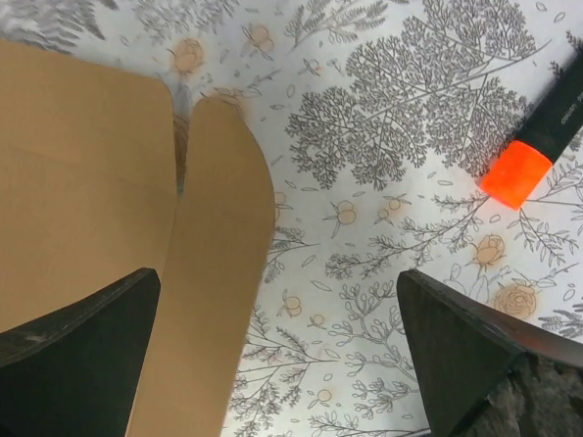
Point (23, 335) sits 8.6 centimetres from the camera.
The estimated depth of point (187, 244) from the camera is 26.8 centimetres.
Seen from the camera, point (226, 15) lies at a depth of 25.0 centimetres.
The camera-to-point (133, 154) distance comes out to 26.0 centimetres.
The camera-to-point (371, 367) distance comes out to 28.2 centimetres.
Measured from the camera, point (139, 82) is 25.4 centimetres away.
